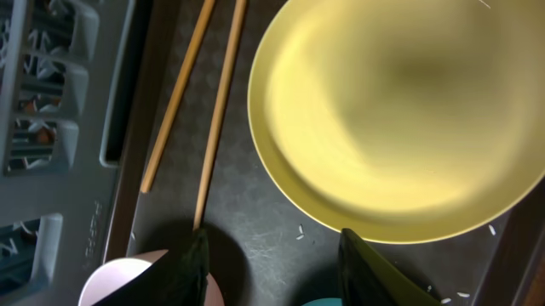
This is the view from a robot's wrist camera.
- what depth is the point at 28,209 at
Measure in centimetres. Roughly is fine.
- That's 18 cm.
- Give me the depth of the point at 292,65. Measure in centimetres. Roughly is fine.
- I'd estimate 21 cm.
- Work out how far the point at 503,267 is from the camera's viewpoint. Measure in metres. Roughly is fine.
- I'd estimate 0.18 m.
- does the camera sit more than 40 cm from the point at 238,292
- No
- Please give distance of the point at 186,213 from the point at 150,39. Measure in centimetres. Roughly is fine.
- ~15 cm
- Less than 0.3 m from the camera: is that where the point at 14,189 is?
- Yes
